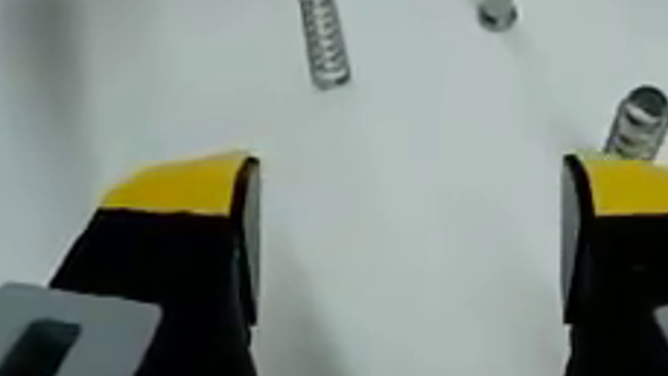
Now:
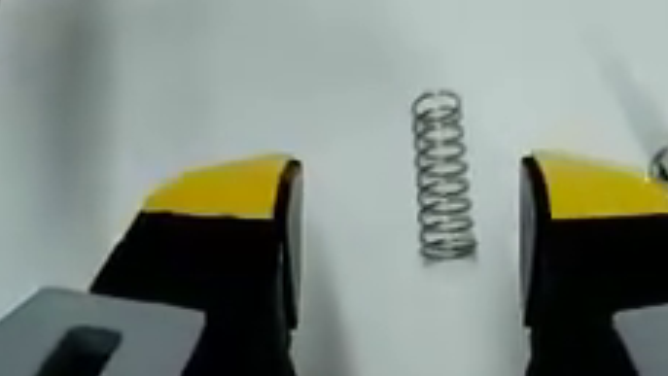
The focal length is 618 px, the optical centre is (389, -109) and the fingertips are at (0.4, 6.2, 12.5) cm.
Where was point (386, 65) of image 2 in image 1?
[305, 36]
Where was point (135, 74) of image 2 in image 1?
[102, 56]
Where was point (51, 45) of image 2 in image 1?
[29, 33]
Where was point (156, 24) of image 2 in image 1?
[116, 7]
